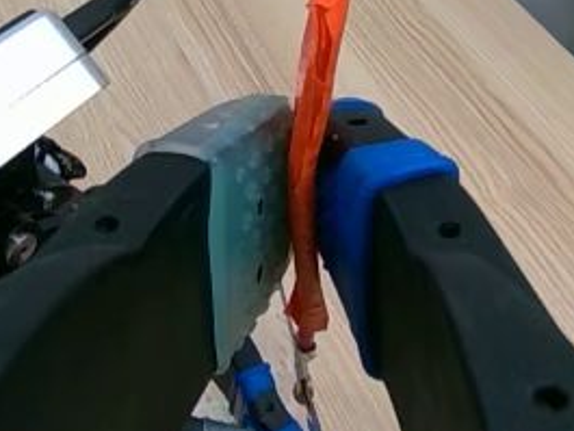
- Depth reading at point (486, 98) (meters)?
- 0.577 m
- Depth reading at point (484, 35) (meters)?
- 0.616 m
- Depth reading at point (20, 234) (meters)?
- 0.263 m
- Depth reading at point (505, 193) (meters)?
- 0.526 m
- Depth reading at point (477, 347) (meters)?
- 0.072 m
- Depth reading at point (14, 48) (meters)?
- 0.206 m
